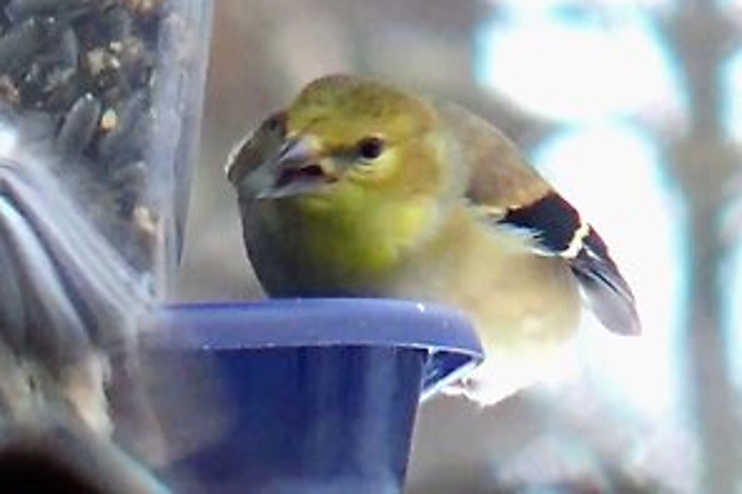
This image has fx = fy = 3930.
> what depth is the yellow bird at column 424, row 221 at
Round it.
~64 centimetres.
